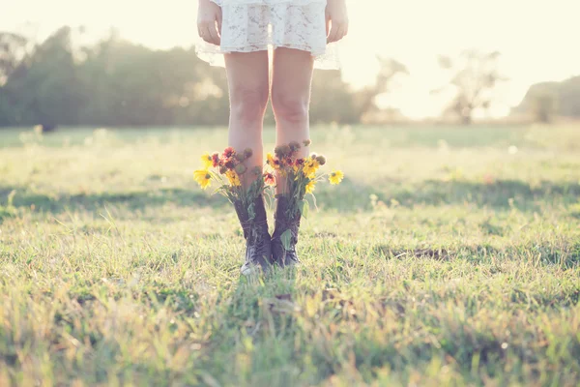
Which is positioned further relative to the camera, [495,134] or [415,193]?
[495,134]

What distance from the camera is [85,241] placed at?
3.07m

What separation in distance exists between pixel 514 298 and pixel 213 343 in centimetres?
130

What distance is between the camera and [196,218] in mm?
4469

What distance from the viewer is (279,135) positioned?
2652 millimetres

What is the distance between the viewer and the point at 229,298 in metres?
2.04

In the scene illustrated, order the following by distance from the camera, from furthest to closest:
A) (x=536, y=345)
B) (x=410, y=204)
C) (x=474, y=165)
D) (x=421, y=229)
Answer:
(x=474, y=165) > (x=410, y=204) > (x=421, y=229) > (x=536, y=345)

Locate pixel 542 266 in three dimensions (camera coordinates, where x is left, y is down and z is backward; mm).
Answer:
(-1348, 389, -2635)

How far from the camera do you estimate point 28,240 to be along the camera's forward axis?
3084 millimetres

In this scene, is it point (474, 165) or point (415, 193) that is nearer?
point (415, 193)

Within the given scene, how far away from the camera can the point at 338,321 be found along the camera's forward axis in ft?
6.22

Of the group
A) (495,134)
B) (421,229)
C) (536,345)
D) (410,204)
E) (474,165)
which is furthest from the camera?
(495,134)

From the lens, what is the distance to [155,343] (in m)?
1.62

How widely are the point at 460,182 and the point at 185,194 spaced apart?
3402mm

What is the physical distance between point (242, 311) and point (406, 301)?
671 mm

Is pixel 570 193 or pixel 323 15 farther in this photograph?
pixel 570 193

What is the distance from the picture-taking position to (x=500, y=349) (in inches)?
66.3

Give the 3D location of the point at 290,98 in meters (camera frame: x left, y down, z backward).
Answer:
(0.00, -0.49, -2.53)

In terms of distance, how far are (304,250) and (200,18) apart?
141 cm

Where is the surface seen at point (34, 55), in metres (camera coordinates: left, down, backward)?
(19.76, -10.64, -38.19)

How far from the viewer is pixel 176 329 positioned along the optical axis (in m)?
1.79

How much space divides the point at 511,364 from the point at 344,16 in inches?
71.1

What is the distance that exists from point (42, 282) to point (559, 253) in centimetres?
273
